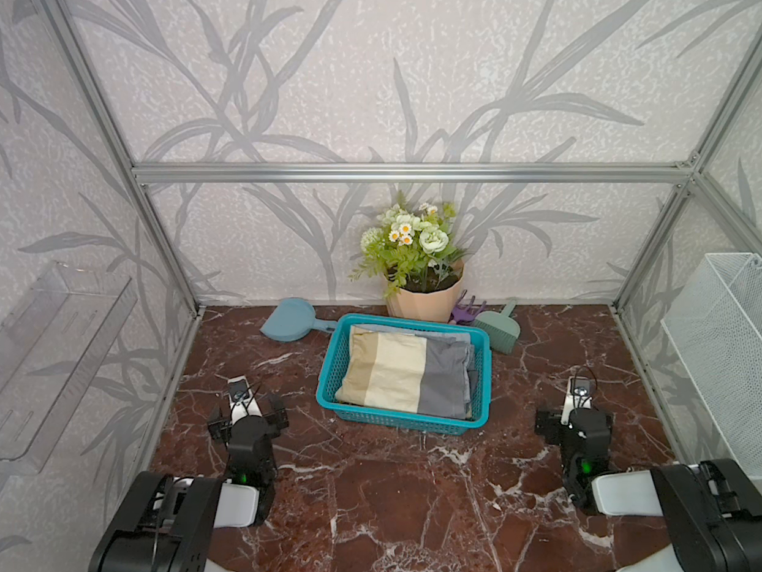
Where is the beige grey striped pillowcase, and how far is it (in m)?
(419, 372), 1.008 m
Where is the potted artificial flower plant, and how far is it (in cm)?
(412, 249), 91.2 cm
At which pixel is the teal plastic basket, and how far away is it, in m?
(377, 371), 0.997 m
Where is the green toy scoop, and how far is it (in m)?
(503, 331), 1.167 m
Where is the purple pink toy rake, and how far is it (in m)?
(462, 314), 1.212 m
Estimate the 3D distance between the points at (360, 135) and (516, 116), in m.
0.32
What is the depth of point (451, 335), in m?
1.04
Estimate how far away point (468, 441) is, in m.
0.97
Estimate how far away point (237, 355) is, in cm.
113.3
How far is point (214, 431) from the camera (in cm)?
82.8
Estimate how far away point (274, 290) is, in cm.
125.2
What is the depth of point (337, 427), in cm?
99.7
